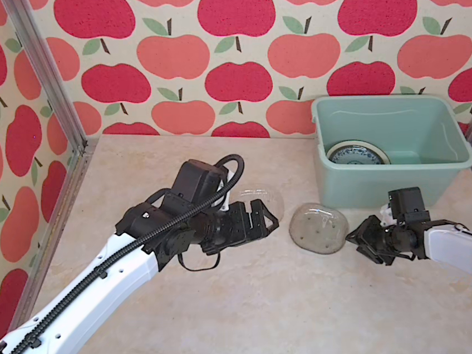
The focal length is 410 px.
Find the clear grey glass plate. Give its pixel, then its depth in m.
(316, 227), 1.047 m
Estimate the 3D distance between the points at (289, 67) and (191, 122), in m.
0.336
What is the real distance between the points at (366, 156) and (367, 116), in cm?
10.9
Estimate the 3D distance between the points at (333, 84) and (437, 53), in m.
0.272
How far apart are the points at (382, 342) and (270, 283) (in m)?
0.270
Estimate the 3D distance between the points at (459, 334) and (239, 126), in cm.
78.2
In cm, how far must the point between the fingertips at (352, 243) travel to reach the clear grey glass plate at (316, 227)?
10.6
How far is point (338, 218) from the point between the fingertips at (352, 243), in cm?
9.1
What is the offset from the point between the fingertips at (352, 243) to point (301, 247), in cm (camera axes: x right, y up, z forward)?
-12.0, -1.2, 1.0
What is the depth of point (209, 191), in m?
0.590
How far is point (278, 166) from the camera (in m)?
1.180
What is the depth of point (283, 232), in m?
1.033
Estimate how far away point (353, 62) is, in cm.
108.2
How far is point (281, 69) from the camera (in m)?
1.092
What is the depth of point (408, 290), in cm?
93.6
